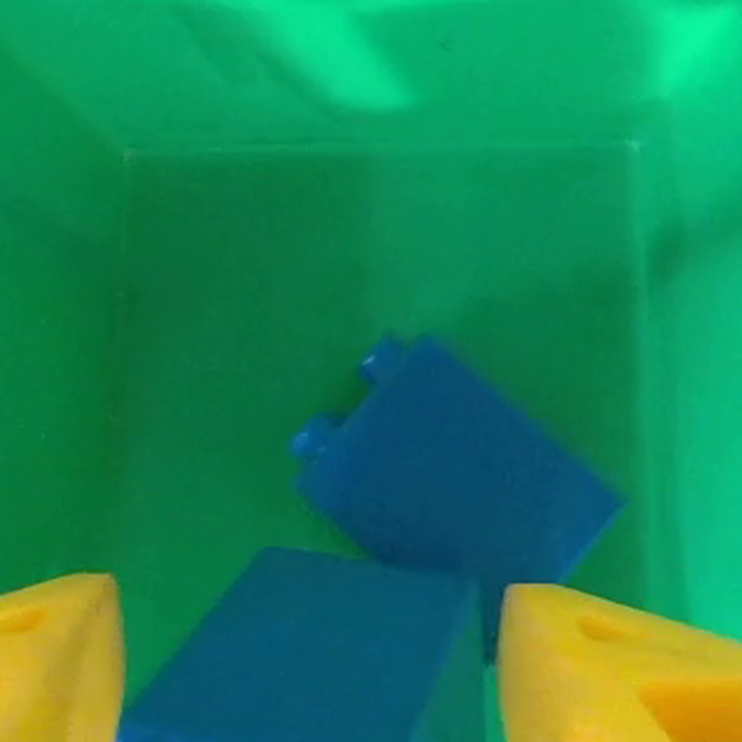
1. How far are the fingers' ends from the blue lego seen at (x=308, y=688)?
0.3 inches.
